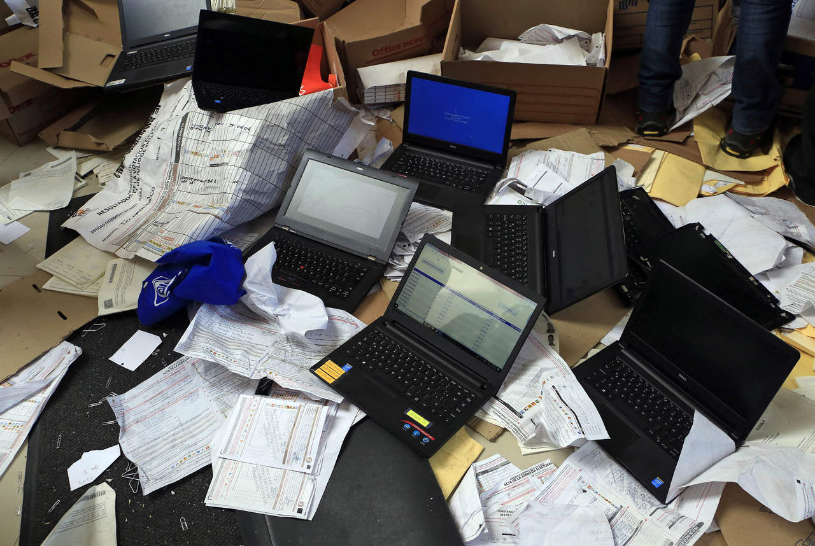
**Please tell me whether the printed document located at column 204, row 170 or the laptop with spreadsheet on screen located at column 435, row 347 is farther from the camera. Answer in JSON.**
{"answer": "printed document"}

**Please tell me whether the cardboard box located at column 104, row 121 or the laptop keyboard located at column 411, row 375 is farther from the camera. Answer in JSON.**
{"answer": "cardboard box"}

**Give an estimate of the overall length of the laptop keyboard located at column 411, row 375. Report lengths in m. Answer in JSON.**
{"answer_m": 0.29}

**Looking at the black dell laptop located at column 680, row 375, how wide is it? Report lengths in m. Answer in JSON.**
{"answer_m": 0.34}

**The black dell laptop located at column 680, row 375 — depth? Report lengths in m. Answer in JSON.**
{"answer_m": 1.61}

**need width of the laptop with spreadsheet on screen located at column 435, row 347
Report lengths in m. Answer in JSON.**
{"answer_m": 0.30}

